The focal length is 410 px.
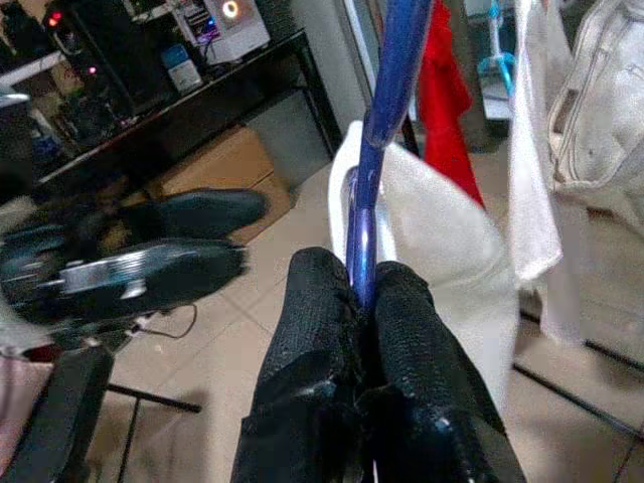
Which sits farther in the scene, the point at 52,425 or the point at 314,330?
the point at 52,425

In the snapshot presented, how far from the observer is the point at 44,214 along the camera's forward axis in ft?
0.521

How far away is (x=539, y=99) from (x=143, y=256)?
496 mm

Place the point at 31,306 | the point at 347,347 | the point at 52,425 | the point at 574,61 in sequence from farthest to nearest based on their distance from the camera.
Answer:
the point at 52,425
the point at 574,61
the point at 31,306
the point at 347,347

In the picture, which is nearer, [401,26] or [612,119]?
[401,26]

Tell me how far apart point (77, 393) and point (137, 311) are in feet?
2.876

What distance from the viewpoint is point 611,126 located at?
1.788 feet

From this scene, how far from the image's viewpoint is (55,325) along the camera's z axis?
5.87 inches

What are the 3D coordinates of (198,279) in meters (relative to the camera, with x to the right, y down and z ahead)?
(-0.045, 0.015, 0.147)

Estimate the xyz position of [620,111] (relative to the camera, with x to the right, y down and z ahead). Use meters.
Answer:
(0.398, -0.171, 0.539)

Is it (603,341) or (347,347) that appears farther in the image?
(603,341)

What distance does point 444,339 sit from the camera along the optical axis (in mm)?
67

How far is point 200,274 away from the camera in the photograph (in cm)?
14.7

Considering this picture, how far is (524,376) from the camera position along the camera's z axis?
867 mm

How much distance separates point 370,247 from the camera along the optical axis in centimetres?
8.9

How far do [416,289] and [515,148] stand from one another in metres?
0.442

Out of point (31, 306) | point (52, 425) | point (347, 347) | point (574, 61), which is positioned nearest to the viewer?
point (347, 347)

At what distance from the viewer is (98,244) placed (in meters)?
0.167

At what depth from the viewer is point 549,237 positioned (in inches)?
18.93

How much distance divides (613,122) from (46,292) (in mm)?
657

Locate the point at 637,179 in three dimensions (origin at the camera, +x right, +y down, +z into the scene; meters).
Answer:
(0.337, -0.064, 0.432)

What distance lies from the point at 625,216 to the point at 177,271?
537 millimetres

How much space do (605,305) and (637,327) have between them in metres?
0.072
